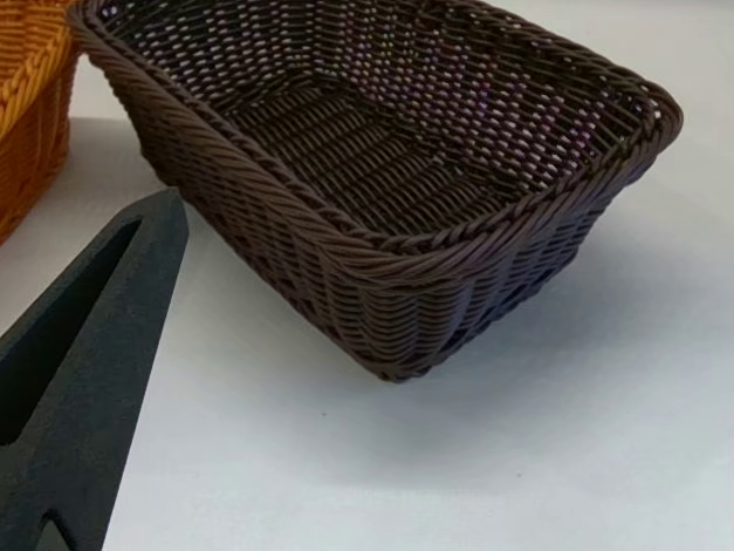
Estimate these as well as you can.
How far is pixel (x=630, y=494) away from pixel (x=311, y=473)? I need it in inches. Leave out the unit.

4.8

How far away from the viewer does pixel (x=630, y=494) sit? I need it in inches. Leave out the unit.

11.2

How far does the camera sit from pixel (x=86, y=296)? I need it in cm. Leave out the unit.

9.8

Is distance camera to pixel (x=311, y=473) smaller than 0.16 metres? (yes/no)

No

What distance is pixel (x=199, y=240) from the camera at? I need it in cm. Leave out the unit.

40.4

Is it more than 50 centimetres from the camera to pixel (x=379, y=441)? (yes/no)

No

